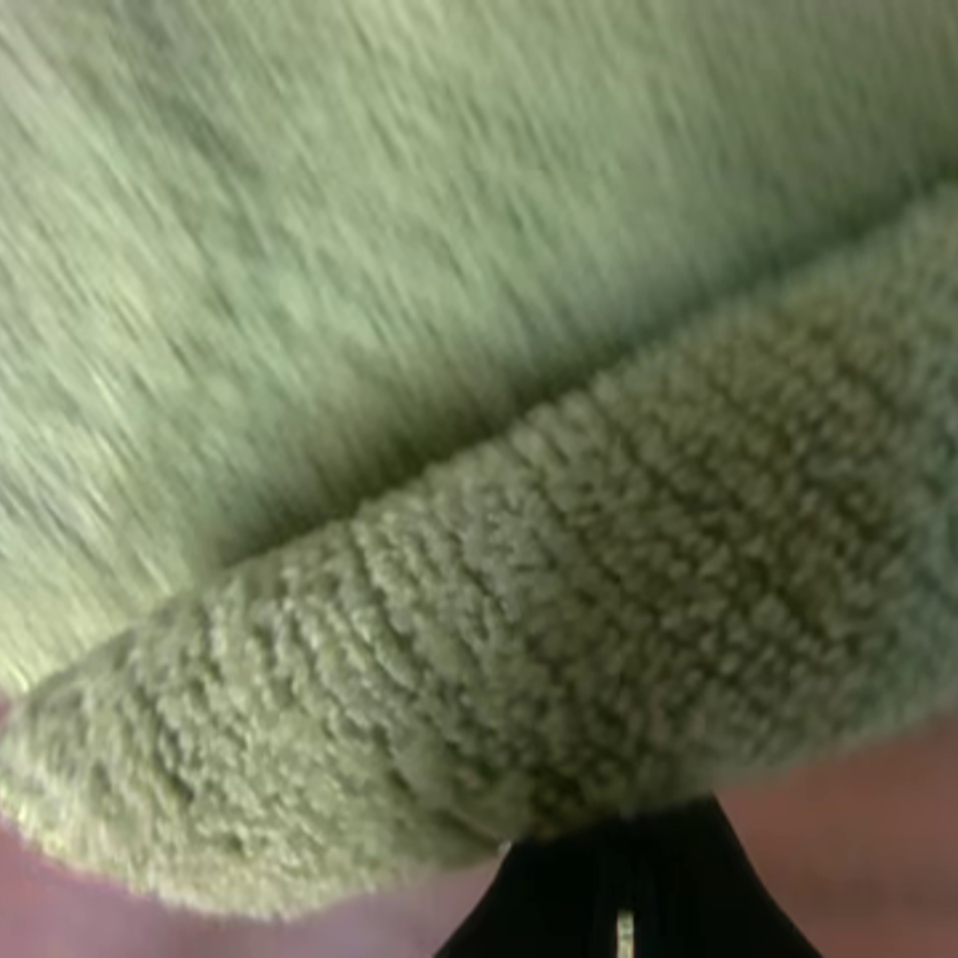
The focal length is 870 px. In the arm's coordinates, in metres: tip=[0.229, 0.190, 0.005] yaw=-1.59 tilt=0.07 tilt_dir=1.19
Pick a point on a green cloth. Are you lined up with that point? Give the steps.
Green cloth: at (943, 456)
Spot straight below the gripper: (620, 697)
Error right in the image ≈ 0.030 m
Error up in the image ≈ 0.040 m
Image right, in the arm's axes = (cos(yaw), sin(yaw)) = (cos(-1.59), sin(-1.59)) = (-0.019, -1.000)
Image up, in the arm's axes = (-sin(yaw), cos(yaw)) = (1.000, -0.019)
Move = error right × image right + error up × image up = 0.030 × (-0.019, -1.000) + 0.040 × (1.000, -0.019) = (0.039, -0.031) m
New position = tip + move = (0.229, 0.190) + (0.039, -0.031) = (0.268, 0.159) m
Length of the move = √(0.039² + (-0.031)²) = 0.050 m
Lined up (within 0.02 m)? 0.050 ≥ 0.02, so no
